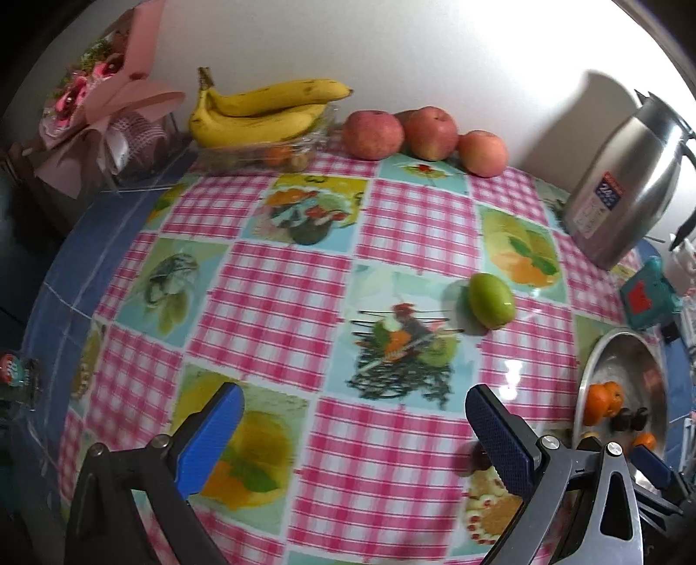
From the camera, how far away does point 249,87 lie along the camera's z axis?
0.30 metres

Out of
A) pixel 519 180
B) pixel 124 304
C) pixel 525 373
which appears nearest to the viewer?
pixel 525 373

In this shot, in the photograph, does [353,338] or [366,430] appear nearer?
[366,430]

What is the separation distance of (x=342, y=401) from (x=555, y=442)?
0.15 metres

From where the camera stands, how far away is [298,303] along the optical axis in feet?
0.73

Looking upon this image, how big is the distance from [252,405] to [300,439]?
4.5cm

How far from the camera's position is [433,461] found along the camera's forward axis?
0.551 feet

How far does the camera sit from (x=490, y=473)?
161 millimetres

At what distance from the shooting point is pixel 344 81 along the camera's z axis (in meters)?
0.28

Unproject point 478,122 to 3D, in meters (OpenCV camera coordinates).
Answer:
(0.186, -0.273, 0.294)

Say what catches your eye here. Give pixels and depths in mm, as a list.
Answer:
- tablecloth (282, 278): 233 mm

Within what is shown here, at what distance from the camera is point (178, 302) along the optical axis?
0.726ft

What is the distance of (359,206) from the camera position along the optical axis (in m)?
0.27

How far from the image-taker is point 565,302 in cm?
22.7

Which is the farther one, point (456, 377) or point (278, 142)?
point (278, 142)

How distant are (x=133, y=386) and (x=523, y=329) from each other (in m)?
0.37

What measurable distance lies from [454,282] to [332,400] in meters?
0.15

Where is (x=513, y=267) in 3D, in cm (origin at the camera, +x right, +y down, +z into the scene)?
(17.0, -4.0, 24.2)
